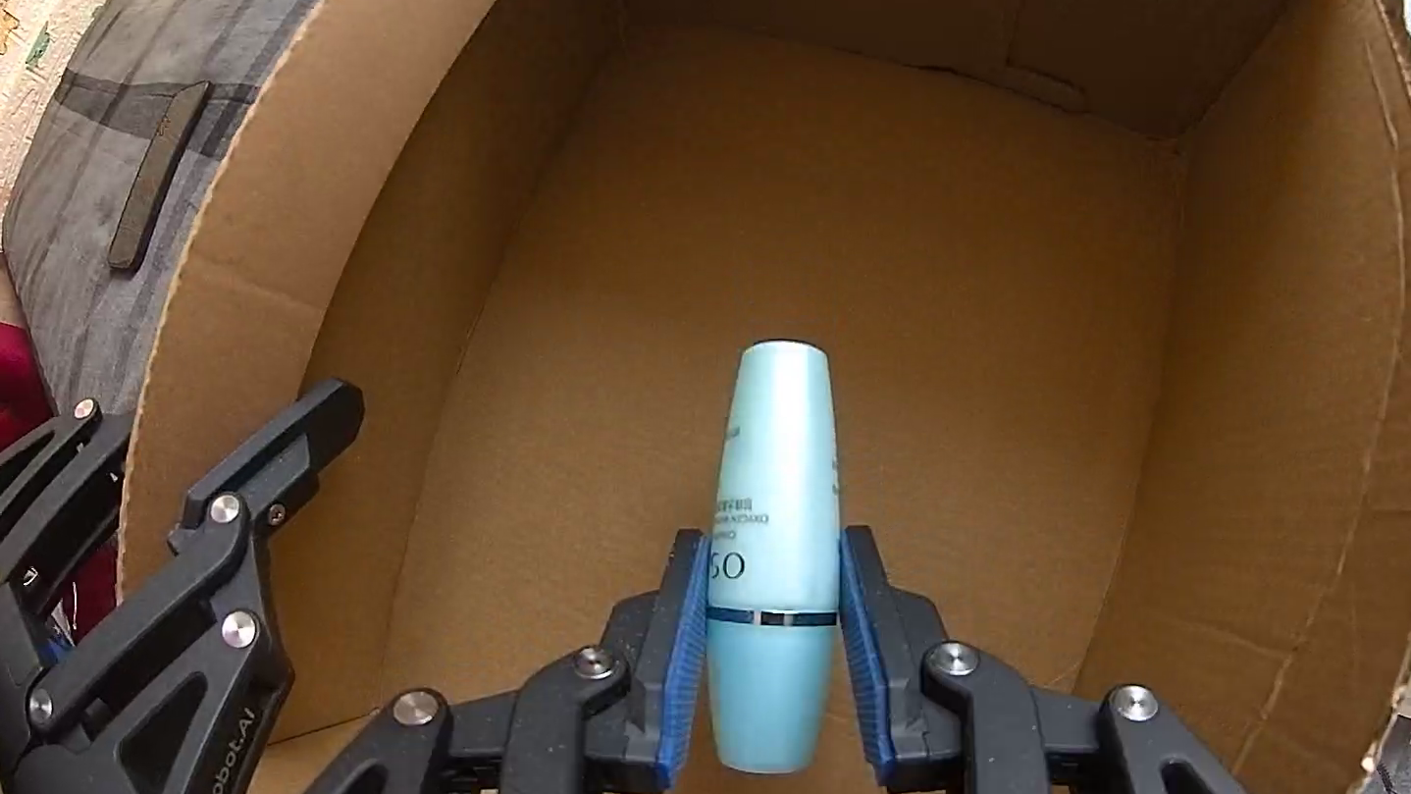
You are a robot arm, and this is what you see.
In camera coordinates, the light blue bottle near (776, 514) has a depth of 108 millimeters.
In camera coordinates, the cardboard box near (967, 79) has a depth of 178 millimeters.
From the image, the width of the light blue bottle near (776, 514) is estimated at 24 millimeters.
